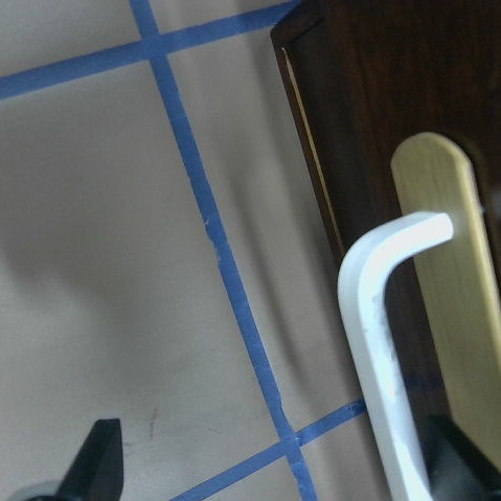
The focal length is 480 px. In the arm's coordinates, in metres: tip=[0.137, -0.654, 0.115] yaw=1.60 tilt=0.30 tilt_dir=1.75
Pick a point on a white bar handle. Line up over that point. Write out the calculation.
White bar handle: pixel (371, 258)
Where the gripper would land: (193, 342)
Gap right in the picture ≈ 0.033 m
Gap up in the picture ≈ 0.055 m
Picture right, in the arm's axes = (cos(yaw), sin(yaw)) = (cos(1.60), sin(1.60)) = (-0.029, 1.000)
Picture up, in the arm's axes = (-sin(yaw), cos(yaw)) = (-1.000, -0.029)
Move = gap right × picture right + gap up × picture up = 0.033 × (-0.029, 1.000) + 0.055 × (-1.000, -0.029) = (-0.056, 0.031) m
New position = tip + move = (0.137, -0.654) + (-0.056, 0.031) = (0.081, -0.623) m
Length of the move = √((-0.056)² + 0.031²) = 0.064 m
Already lined up (within 0.02 m)? 0.064 ≥ 0.02, so no
